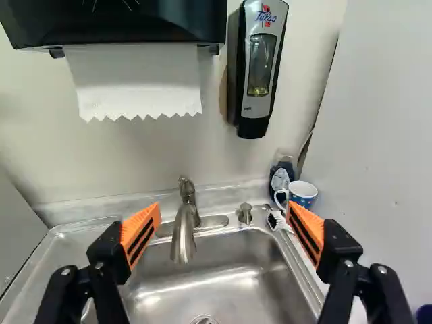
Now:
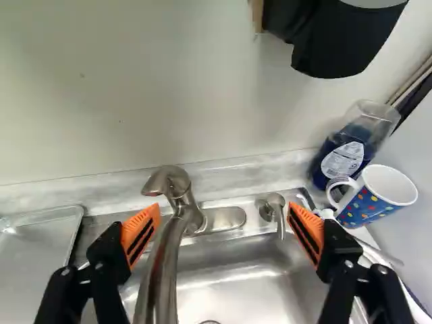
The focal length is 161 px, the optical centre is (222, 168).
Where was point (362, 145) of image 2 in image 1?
[285, 169]
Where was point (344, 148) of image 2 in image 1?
[278, 172]
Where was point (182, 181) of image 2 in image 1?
[190, 186]
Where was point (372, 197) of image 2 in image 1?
[293, 196]
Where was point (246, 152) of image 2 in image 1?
[227, 179]
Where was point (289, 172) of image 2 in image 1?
[256, 192]
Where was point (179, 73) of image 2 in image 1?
[192, 138]
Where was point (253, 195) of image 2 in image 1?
[234, 209]
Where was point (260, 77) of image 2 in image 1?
[228, 139]
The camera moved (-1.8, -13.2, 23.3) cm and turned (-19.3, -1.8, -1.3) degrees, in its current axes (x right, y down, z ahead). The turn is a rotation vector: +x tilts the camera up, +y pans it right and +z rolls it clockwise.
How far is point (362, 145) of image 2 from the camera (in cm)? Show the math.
In image 1: (285, 169)
Lens distortion: small
Without the rotation = (285, 169) rotated by (19.3, 1.8, 1.3) degrees = (295, 114)
Disparity in x = 295 - 362 = -67 px
Pixels from centre = 295 - 222 = 73 px
Depth = (focal length * move right - pixels from centre * move ahead) / disparity = (161 * (-1.8) - 73 * 23.3) / (-67) = (-289.8 - 1700.9) / (-67) = -1990.7 / (-67) = 29.7 cm
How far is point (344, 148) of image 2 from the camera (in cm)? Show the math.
In image 1: (278, 172)
Lens distortion: small
Without the rotation = (278, 172) rotated by (19.3, 1.8, 1.3) degrees = (287, 117)
Disparity in x = 287 - 344 = -57 px
Pixels from centre = 287 - 222 = 65 px
Depth = (focal length * move right - pixels from centre * move ahead) / disparity = (161 * (-1.8) - 65 * 23.3) / (-57) = (-289.8 - 1514.5) / (-57) = -1804.3 / (-57) = 31.7 cm
